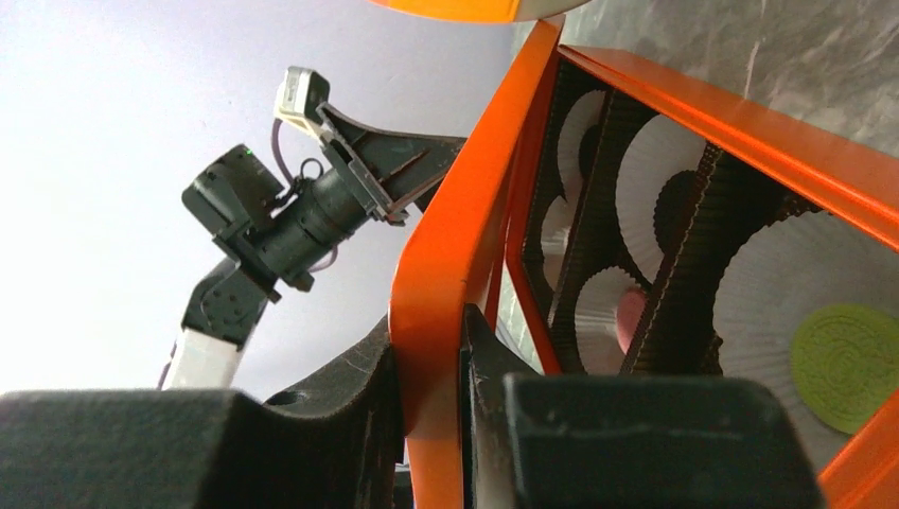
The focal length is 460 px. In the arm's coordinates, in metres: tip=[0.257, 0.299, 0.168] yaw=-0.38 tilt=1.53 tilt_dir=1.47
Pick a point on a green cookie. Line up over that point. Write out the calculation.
Green cookie: pixel (844, 350)
Where the gripper would land: (829, 324)
Gap right in the picture ≈ 0.001 m
Gap up in the picture ≈ -0.009 m
Picture right, in the arm's axes = (cos(yaw), sin(yaw)) = (cos(-0.38), sin(-0.38)) = (0.929, -0.371)
Picture up, in the arm's axes = (-sin(yaw), cos(yaw)) = (0.371, 0.929)
Move = gap right × picture right + gap up × picture up = 0.001 × (0.929, -0.371) + (-0.009) × (0.371, 0.929) = (-0.002, -0.009) m
New position = tip + move = (0.257, 0.299) + (-0.002, -0.009) = (0.255, 0.290) m
Distance to move = √((-0.002)² + (-0.009)²) = 0.009 m
Lined up before moving (within 0.02 m)? 0.009 < 0.02, so yes
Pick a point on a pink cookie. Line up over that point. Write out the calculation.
Pink cookie: pixel (632, 304)
Where the gripper would land: (829, 324)
Gap right in the picture ≈ -0.127 m
Gap up in the picture ≈ 0.047 m
Picture right, in the arm's axes = (cos(yaw), sin(yaw)) = (cos(-0.38), sin(-0.38)) = (0.929, -0.371)
Picture up, in the arm's axes = (-sin(yaw), cos(yaw)) = (0.371, 0.929)
Move = gap right × picture right + gap up × picture up = -0.127 × (0.929, -0.371) + 0.047 × (0.371, 0.929) = (-0.101, 0.091) m
New position = tip + move = (0.257, 0.299) + (-0.101, 0.091) = (0.156, 0.390) m
Distance to move = √((-0.101)² + 0.091²) = 0.136 m
Lined up before moving (within 0.02 m)? 0.136 ≥ 0.02, so no
